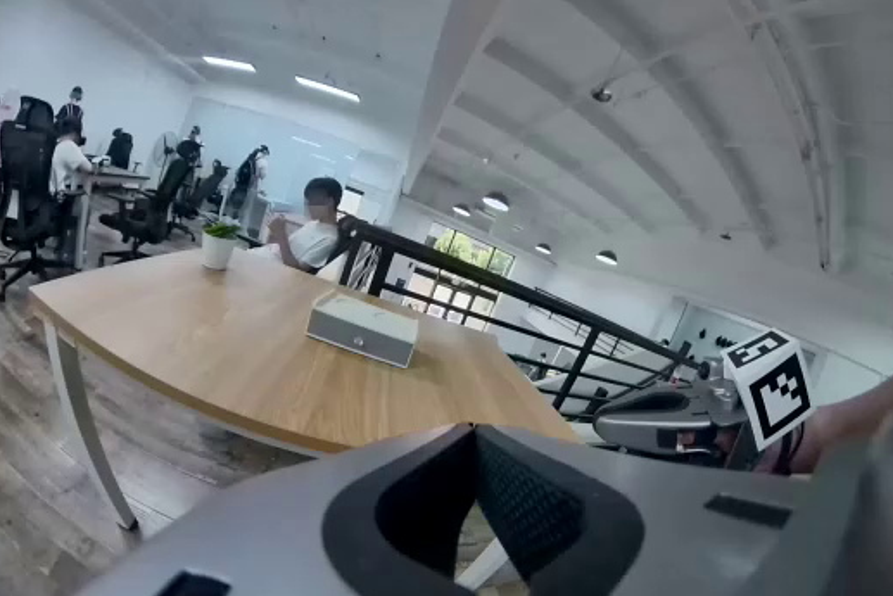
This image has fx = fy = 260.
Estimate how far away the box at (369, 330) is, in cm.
59.4
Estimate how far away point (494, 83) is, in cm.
335.1
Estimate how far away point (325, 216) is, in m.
1.359
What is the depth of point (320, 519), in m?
0.044
